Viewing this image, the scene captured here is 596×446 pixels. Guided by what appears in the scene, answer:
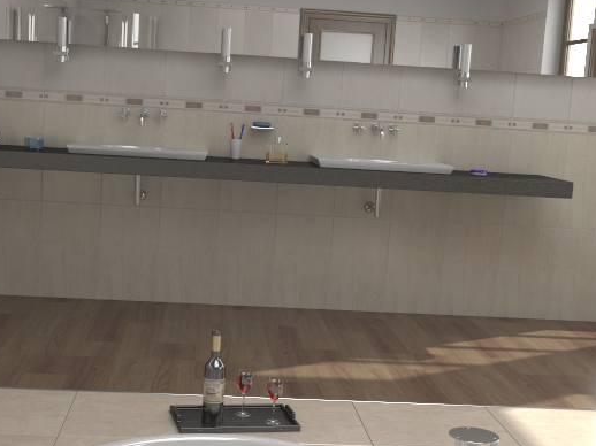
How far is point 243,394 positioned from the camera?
136 inches

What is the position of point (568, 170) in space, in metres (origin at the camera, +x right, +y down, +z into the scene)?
(1.44, -0.28, 5.46)

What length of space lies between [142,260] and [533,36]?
2.32 m

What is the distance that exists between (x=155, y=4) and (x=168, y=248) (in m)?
1.24

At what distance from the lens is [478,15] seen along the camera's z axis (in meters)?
5.24

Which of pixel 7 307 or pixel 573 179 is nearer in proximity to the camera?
pixel 7 307

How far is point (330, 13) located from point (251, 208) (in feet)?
3.52

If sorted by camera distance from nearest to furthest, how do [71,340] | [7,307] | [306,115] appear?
[71,340], [7,307], [306,115]

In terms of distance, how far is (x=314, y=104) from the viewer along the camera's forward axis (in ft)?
17.4

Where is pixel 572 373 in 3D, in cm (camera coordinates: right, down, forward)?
(118, 65, 439)

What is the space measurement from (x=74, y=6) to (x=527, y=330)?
9.18ft

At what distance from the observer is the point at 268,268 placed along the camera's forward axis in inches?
212

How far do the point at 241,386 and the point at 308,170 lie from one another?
1.64m

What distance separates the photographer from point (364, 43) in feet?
17.1

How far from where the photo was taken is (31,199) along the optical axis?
5.23 m

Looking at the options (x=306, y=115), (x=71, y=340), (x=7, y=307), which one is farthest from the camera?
(x=306, y=115)

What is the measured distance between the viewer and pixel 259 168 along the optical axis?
481cm

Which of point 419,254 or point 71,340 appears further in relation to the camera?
point 419,254

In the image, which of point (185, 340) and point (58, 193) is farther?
point (58, 193)

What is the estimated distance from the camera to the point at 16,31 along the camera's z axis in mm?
5045

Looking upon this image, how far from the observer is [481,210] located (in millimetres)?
5448

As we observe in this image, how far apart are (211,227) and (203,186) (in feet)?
0.70

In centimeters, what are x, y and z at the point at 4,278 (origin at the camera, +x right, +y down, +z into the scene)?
(-153, 29, 526)
